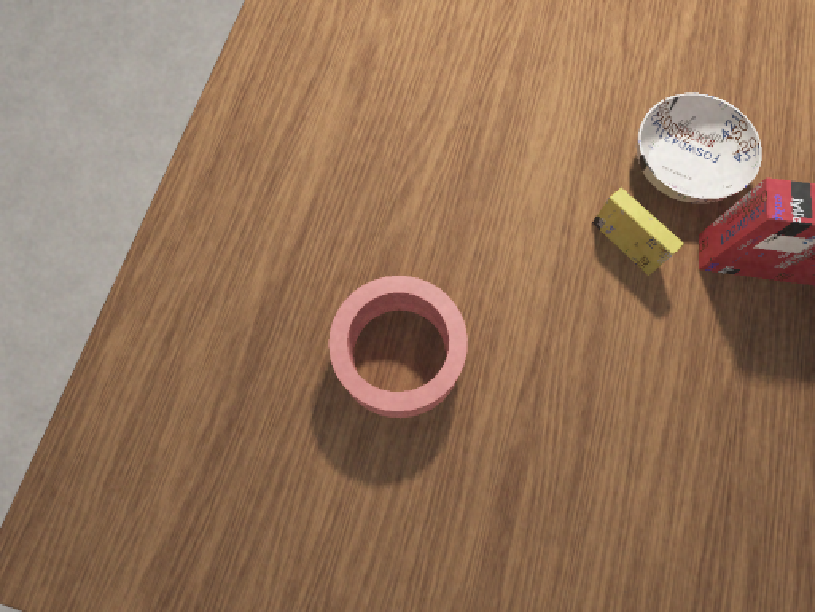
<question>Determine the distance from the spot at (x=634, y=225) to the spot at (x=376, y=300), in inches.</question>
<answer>8.5 in</answer>
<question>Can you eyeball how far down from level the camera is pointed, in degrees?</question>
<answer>73 degrees</answer>
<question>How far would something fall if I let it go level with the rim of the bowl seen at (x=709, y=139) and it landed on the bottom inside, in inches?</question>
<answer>1.3 in</answer>
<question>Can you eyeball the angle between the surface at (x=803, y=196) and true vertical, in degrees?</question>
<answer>90 degrees</answer>
